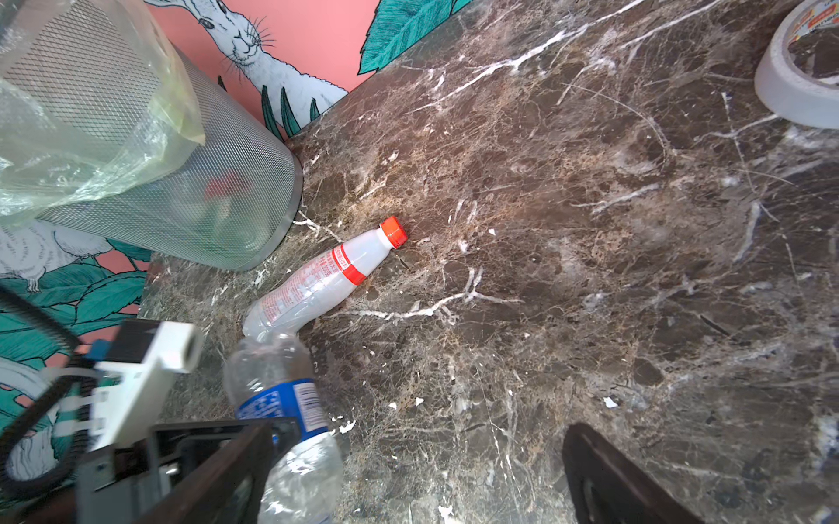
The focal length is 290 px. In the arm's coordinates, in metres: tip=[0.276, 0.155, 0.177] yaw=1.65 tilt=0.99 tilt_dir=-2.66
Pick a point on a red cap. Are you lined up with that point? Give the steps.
Red cap: at (391, 228)
Where the gripper would land if lowered straight down: (522, 419)
Offset right in the picture ≈ -0.100 m
Offset up in the picture ≈ 0.171 m
Picture right, in the arm's axes = (cos(yaw), sin(yaw)) = (cos(1.65), sin(1.65)) = (-0.079, 0.997)
Picture up, in the arm's axes = (-sin(yaw), cos(yaw)) = (-0.997, -0.079)
Move = offset right × picture right + offset up × picture up = -0.100 × (-0.079, 0.997) + 0.171 × (-0.997, -0.079) = (-0.163, -0.113) m
Target = tip + move = (0.276, 0.155) + (-0.163, -0.113) = (0.113, 0.042) m
Length of the move = √((-0.163)² + (-0.113)²) = 0.198 m
Lined up (within 0.02 m)? 0.198 ≥ 0.02, so no
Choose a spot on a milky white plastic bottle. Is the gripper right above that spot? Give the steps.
Milky white plastic bottle: at (319, 286)
Where the gripper would land if lowered straight down: (522, 419)
Offset right in the picture ≈ -0.176 m
Offset up in the picture ≈ 0.118 m
Picture right, in the arm's axes = (cos(yaw), sin(yaw)) = (cos(1.65), sin(1.65)) = (-0.079, 0.997)
Picture up, in the arm's axes = (-sin(yaw), cos(yaw)) = (-0.997, -0.079)
Move = offset right × picture right + offset up × picture up = -0.176 × (-0.079, 0.997) + 0.118 × (-0.997, -0.079) = (-0.104, -0.185) m
Target = tip + move = (0.276, 0.155) + (-0.104, -0.185) = (0.172, -0.030) m
Length of the move = √((-0.104)² + (-0.185)²) = 0.212 m
Lined up (within 0.02 m)? 0.212 ≥ 0.02, so no
